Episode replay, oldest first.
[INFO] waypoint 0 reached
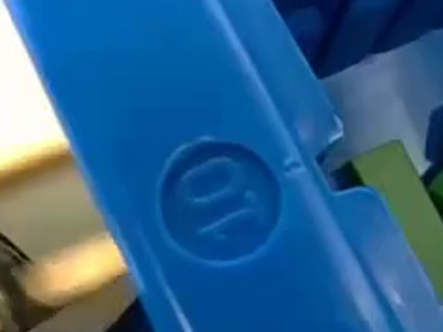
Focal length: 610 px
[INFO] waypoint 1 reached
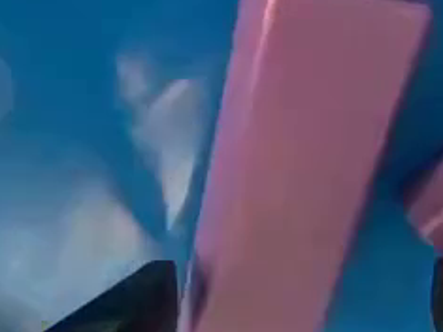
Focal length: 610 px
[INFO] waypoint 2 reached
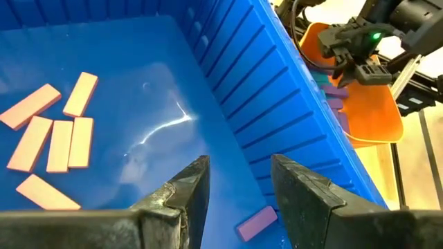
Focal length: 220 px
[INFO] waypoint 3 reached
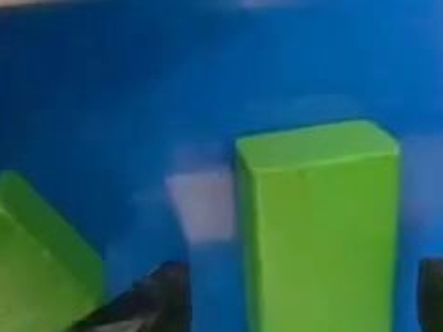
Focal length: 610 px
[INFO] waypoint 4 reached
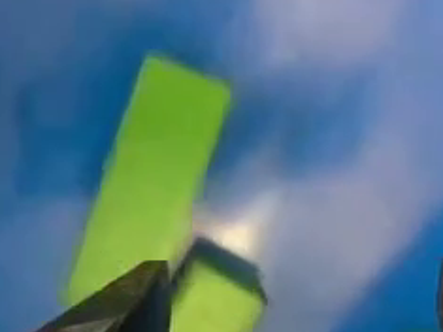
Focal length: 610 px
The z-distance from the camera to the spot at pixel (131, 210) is 17 cm.
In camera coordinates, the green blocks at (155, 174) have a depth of 17 cm.
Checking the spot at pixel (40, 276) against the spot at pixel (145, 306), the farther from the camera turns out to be the spot at pixel (40, 276).
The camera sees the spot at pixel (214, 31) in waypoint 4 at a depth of 18 cm.
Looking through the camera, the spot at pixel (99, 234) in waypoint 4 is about 17 cm away.
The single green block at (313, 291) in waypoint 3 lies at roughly 10 cm from the camera.
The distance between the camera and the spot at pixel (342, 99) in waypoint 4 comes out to 18 cm.
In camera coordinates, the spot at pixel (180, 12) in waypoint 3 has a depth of 11 cm.
